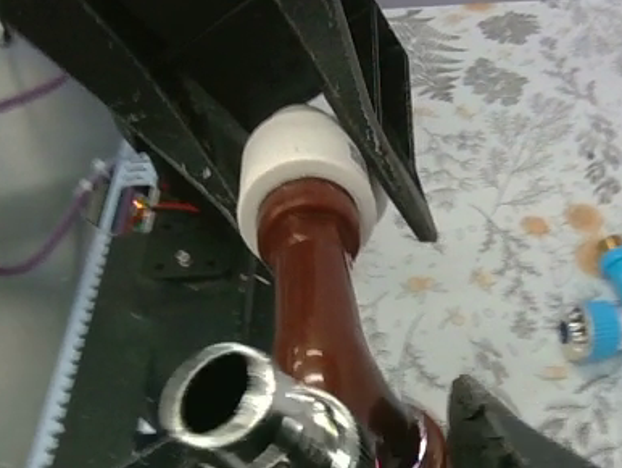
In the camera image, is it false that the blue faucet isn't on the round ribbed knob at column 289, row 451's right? yes
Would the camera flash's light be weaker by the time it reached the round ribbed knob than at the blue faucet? no
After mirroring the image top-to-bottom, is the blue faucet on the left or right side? right
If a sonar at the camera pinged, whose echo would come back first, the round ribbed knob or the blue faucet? the round ribbed knob
